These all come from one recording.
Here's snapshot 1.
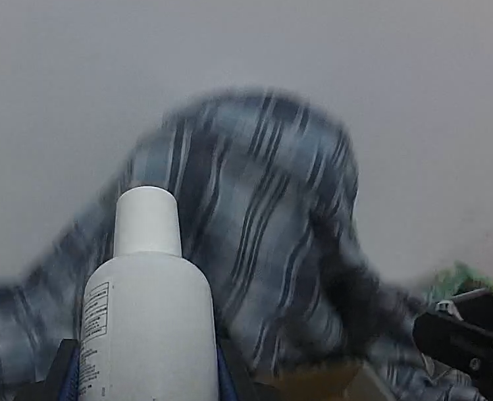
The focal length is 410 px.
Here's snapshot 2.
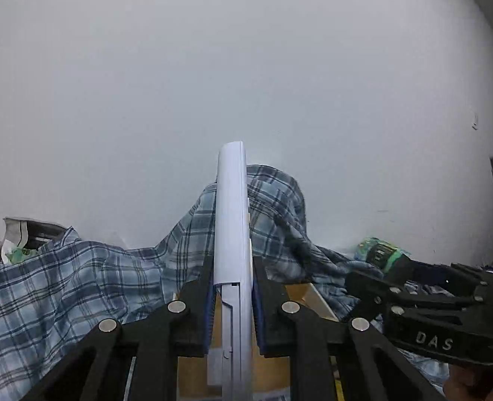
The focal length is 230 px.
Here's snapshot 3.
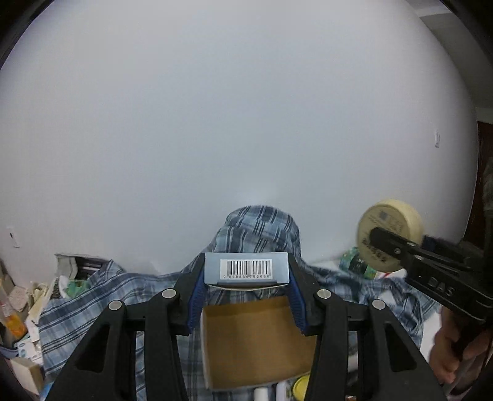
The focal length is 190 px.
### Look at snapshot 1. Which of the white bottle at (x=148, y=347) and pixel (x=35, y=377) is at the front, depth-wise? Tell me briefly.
The white bottle at (x=148, y=347), by the look of it.

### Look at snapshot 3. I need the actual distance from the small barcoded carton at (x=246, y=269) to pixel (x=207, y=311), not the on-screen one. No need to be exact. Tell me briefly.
Approximately 31cm.

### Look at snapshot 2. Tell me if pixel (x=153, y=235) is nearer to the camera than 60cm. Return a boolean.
True

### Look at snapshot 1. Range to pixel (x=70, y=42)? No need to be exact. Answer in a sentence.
Its depth is about 30cm.

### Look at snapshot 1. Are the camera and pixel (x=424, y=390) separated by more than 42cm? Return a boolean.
False

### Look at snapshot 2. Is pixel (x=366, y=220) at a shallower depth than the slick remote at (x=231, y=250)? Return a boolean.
False

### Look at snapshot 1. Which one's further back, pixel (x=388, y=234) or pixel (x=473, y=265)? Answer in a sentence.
Pixel (x=473, y=265) sits farther back.

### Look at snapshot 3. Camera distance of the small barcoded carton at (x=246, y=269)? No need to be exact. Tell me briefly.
About 10cm.

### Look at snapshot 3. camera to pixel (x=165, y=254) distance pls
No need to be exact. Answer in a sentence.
The depth is 45cm.

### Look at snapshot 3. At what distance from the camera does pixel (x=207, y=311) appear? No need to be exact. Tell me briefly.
Maybe 35cm.

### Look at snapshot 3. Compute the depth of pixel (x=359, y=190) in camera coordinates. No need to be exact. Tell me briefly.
Somewhere near 53cm.

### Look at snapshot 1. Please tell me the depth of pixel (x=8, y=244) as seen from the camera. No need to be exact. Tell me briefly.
Around 33cm.

